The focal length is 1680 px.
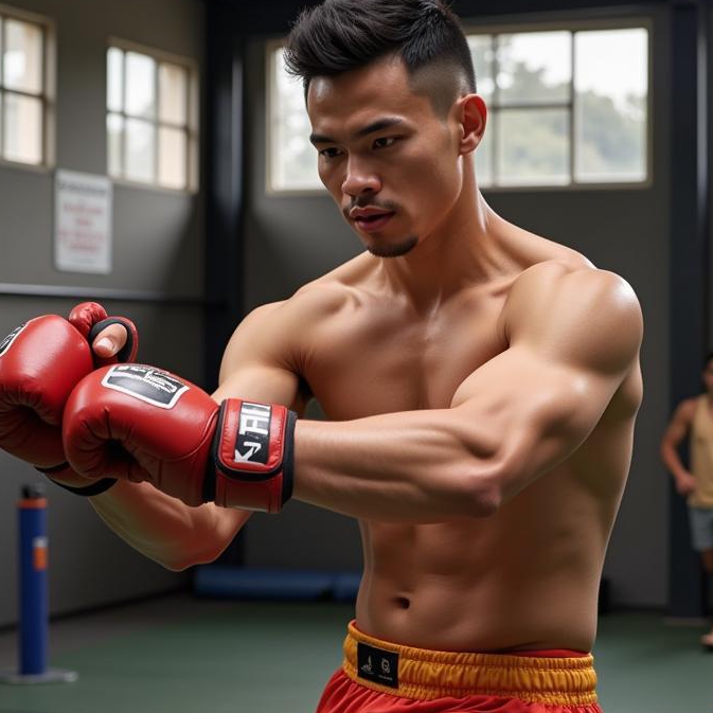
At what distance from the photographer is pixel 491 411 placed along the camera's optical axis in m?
2.07

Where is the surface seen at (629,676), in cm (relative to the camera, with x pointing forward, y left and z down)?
(828, -135, 158)

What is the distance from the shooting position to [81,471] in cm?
204

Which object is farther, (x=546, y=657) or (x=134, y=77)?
(x=134, y=77)

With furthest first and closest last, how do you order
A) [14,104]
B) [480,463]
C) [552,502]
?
[14,104]
[552,502]
[480,463]

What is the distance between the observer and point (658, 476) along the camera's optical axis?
10886mm

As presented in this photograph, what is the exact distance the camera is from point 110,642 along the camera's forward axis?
30.5ft

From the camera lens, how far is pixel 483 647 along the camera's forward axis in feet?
8.02

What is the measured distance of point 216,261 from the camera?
11748 millimetres

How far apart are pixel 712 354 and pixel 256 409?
317 inches

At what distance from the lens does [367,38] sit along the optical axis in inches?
91.5

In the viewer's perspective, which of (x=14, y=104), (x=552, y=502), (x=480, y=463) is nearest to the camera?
(x=480, y=463)

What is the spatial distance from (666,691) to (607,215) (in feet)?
13.1

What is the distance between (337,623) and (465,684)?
7.78m

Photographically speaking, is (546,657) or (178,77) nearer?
(546,657)

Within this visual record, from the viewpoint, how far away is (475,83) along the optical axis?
2.49 metres

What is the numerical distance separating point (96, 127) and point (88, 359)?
8.47 metres

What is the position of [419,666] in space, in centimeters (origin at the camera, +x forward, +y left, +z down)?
(246, -9, 46)

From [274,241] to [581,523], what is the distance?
940 centimetres

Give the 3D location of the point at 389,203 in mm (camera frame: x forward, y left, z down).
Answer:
(2312, -45, -210)

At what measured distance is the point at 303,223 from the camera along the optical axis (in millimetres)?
11698

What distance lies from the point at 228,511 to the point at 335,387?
0.27m

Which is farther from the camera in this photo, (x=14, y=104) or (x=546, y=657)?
(x=14, y=104)
